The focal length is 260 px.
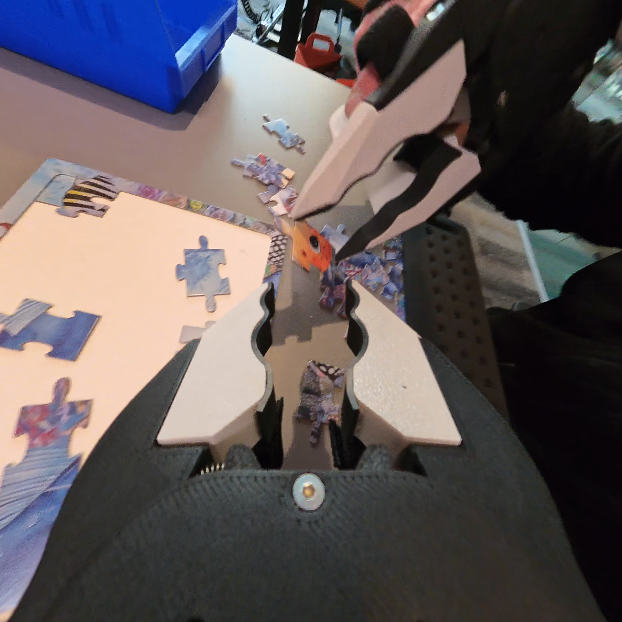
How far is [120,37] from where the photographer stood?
0.234 metres

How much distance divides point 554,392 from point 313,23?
2.587 metres

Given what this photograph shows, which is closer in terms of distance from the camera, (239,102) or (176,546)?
(176,546)

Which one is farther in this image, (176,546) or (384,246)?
(384,246)

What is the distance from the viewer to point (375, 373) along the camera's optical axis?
79 mm

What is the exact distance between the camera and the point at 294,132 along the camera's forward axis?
0.350 meters

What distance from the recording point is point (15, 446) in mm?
147

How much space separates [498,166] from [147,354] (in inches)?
10.36

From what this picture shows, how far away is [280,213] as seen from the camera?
28.2 cm

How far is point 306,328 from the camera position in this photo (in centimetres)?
23.5

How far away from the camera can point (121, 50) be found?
9.60 inches

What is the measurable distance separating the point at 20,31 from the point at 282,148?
25.7 centimetres

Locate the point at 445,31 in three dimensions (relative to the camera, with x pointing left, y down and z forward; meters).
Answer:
(-0.053, -0.110, 0.103)

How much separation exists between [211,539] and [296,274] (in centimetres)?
22.4

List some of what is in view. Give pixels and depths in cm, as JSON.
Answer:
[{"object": "blue bin", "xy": [118, 50], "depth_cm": 24.4}, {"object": "puzzle tray", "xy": [101, 255], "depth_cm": 20.6}]

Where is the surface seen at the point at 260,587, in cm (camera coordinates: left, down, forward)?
(0.7, 4.1, 3.9)

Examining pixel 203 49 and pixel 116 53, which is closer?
pixel 116 53

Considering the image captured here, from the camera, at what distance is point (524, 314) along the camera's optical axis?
0.308m
